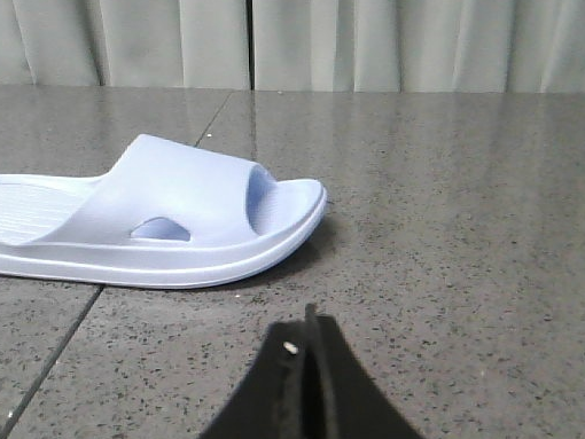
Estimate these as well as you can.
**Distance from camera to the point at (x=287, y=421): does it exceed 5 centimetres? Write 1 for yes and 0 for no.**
1

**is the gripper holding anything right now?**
no, nothing

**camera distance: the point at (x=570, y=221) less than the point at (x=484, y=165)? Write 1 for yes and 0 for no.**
1

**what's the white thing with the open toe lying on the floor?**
a slipper

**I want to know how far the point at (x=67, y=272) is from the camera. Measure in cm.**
I'd say 30.5 centimetres.

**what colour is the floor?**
the floor is a speckled brownish grey.

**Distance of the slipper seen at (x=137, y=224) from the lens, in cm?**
29.6 centimetres from the camera.

